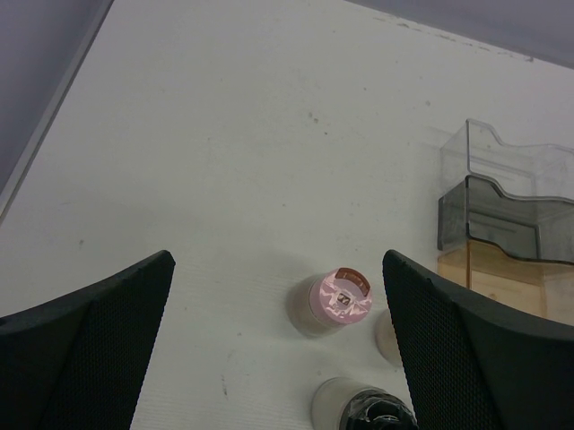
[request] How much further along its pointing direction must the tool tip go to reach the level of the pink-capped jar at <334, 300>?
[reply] approximately 0.059 meters
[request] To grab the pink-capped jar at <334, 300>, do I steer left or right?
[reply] right
